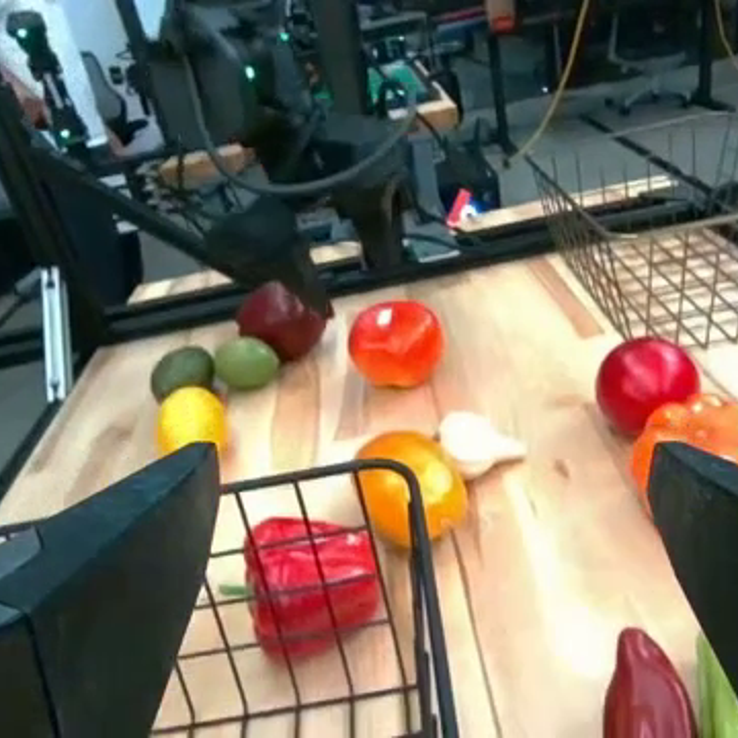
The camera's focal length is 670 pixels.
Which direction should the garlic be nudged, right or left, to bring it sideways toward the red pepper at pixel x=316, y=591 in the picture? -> left
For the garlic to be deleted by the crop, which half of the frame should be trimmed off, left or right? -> right
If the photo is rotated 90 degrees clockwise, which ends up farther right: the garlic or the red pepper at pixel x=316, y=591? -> the garlic
